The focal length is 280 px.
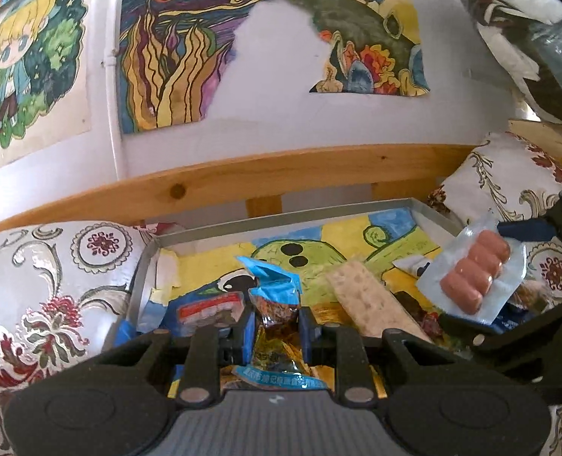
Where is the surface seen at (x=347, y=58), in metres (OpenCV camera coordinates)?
(0.110, -0.282, 0.394)

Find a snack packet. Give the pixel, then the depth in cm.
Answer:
(273,304), 13.8 cm

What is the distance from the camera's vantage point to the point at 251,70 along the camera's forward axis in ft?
1.21

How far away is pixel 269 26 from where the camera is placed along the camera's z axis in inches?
13.85

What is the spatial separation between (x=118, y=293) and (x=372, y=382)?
0.23 m

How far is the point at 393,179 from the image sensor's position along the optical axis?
0.39m

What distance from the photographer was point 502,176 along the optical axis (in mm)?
279

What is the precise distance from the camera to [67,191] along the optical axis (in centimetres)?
34.9

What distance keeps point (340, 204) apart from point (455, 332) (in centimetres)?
23.6

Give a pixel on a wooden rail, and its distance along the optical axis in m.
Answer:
(237, 175), 0.345 m

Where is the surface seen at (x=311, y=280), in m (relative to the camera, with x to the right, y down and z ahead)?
(0.031, 0.053, 0.278)

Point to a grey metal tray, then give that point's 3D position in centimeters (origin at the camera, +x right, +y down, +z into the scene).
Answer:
(286,217), at (0.7, -1.3, 34.5)

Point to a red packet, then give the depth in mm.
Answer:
(210, 309), 238 mm

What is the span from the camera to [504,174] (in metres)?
0.28

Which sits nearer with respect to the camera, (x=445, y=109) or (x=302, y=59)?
(x=302, y=59)

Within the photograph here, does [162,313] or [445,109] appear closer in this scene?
[162,313]

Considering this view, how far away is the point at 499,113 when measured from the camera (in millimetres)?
477

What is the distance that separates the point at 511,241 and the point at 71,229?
408mm

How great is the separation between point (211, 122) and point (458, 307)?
0.38 m

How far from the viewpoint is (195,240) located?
328 millimetres

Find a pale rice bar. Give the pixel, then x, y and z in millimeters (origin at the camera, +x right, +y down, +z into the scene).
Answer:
[365,296], at (66, 53, 207)

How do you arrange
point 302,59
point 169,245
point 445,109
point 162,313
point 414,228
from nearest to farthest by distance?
point 162,313
point 169,245
point 414,228
point 302,59
point 445,109
